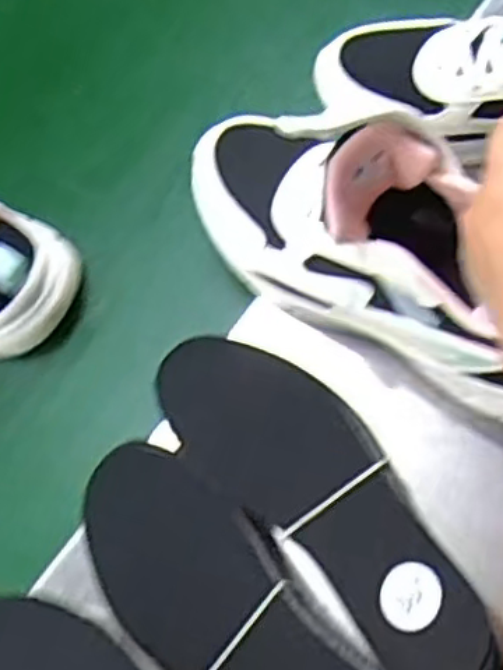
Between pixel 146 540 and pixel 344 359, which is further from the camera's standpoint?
pixel 344 359

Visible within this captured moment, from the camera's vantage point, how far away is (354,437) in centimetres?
43.8

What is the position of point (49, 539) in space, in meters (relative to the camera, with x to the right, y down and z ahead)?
(-0.111, 0.112, 0.501)

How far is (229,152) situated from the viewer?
1.616 feet

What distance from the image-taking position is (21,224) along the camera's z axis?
0.546 meters

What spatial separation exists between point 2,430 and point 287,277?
0.650ft

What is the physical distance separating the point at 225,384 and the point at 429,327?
0.112 meters

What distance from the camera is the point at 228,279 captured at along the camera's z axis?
0.549 m

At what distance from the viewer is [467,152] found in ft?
1.667

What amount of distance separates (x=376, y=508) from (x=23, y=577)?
0.683 ft

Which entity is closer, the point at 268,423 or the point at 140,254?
the point at 268,423

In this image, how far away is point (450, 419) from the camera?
1.539ft

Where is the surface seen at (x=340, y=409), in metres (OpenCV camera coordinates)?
(0.048, 0.039, 0.447)

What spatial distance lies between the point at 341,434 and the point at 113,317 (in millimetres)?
198

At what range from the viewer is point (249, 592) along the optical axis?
424mm

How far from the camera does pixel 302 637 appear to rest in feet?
1.355

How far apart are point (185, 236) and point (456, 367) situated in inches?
8.73

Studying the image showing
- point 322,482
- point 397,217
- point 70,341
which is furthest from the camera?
point 70,341

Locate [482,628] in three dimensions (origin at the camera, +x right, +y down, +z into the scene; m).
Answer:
(0.110, 0.137, 0.401)

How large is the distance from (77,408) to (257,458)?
0.146m

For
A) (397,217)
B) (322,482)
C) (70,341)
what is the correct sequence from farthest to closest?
(70,341) → (397,217) → (322,482)

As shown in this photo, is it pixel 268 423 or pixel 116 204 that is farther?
pixel 116 204

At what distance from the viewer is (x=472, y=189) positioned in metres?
0.403
